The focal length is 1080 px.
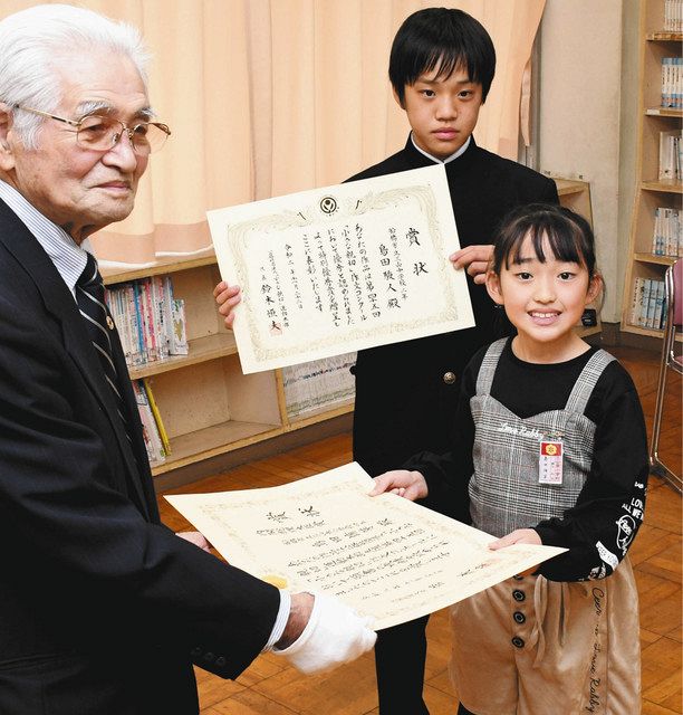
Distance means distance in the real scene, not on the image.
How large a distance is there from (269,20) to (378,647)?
2954mm

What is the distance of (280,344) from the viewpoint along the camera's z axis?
7.14 ft

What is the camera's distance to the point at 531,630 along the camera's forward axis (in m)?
1.80

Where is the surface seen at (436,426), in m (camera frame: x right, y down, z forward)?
(0.19, 0.14, 2.20)

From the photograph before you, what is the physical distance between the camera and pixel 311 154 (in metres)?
4.66

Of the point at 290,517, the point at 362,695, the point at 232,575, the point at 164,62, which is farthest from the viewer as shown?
the point at 164,62

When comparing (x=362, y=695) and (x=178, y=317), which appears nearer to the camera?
(x=362, y=695)

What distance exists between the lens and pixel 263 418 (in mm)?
4500

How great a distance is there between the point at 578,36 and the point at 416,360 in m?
3.93

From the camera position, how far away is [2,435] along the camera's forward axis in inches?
43.8

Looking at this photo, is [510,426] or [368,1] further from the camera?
[368,1]

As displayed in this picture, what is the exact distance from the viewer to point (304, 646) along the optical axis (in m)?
1.29

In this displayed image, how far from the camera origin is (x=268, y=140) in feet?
14.8

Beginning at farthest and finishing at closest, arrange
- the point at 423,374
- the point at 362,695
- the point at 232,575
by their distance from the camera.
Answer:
1. the point at 362,695
2. the point at 423,374
3. the point at 232,575

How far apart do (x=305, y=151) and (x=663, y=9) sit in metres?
2.00

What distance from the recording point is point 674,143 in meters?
5.34

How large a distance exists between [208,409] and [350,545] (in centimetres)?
308

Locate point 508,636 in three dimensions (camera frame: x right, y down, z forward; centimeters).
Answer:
(29, 48, 185)

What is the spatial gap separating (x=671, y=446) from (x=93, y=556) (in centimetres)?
354

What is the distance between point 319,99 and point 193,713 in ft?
12.0

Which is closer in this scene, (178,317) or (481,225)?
(481,225)

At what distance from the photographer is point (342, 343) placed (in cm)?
219

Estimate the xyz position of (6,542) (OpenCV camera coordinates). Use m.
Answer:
(-0.37, 0.20, 1.18)
